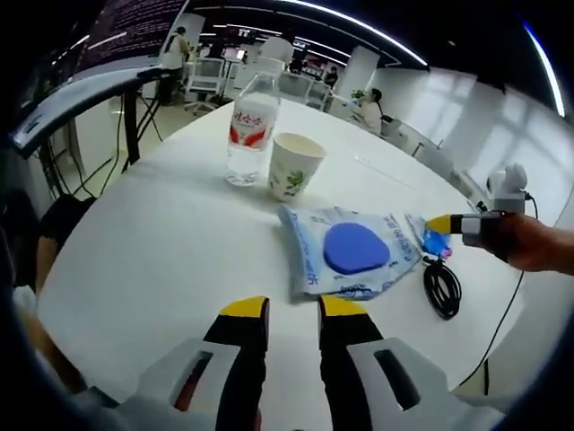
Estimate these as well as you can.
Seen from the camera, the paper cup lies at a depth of 215 millimetres.
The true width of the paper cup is 58 millimetres.
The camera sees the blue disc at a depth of 232 millimetres.
